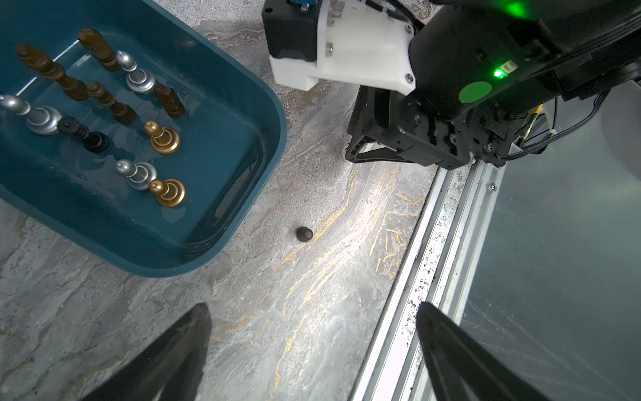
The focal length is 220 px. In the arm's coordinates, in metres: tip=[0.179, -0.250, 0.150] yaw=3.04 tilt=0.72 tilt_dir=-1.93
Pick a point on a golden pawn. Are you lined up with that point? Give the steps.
Golden pawn: at (165, 139)
Going straight down, the gripper lands at: (286, 274)
Error right in the image ≈ -0.119 m
Error up in the image ≈ 0.118 m
Image right, in the arm's axes = (cos(yaw), sin(yaw)) = (cos(3.04), sin(3.04)) = (-0.995, 0.101)
Image up, in the arm's axes = (-sin(yaw), cos(yaw)) = (-0.101, -0.995)
Move = error right × image right + error up × image up = -0.119 × (-0.995, 0.101) + 0.118 × (-0.101, -0.995) = (0.106, -0.129) m
Goal = tip + move = (0.179, -0.250) + (0.106, -0.129) = (0.285, -0.379) m
Distance to move = √(0.106² + (-0.129)²) = 0.167 m
Lined up (within 0.02 m)? 0.167 ≥ 0.02, so no
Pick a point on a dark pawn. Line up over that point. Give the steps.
Dark pawn: at (94, 139)
Going straight down, the gripper lands at: (286, 274)
Error right in the image ≈ -0.175 m
Error up in the image ≈ 0.113 m
Image right, in the arm's axes = (cos(yaw), sin(yaw)) = (cos(3.04), sin(3.04)) = (-0.995, 0.101)
Image up, in the arm's axes = (-sin(yaw), cos(yaw)) = (-0.101, -0.995)
Move = error right × image right + error up × image up = -0.175 × (-0.995, 0.101) + 0.113 × (-0.101, -0.995) = (0.163, -0.130) m
Goal = tip + move = (0.179, -0.250) + (0.163, -0.130) = (0.342, -0.380) m
Distance to move = √(0.163² + (-0.130)²) = 0.208 m
Lined up already (within 0.02 m)? 0.208 ≥ 0.02, so no
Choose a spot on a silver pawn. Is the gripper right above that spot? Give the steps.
Silver pawn: at (141, 80)
Going straight down, the gripper lands at: (286, 274)
Error right in the image ≈ -0.147 m
Error up in the image ≈ 0.173 m
Image right, in the arm's axes = (cos(yaw), sin(yaw)) = (cos(3.04), sin(3.04)) = (-0.995, 0.101)
Image up, in the arm's axes = (-sin(yaw), cos(yaw)) = (-0.101, -0.995)
Move = error right × image right + error up × image up = -0.147 × (-0.995, 0.101) + 0.173 × (-0.101, -0.995) = (0.129, -0.187) m
Goal = tip + move = (0.179, -0.250) + (0.129, -0.187) = (0.308, -0.437) m
Distance to move = √(0.129² + (-0.187)²) = 0.227 m
Lined up (within 0.02 m)? 0.227 ≥ 0.02, so no
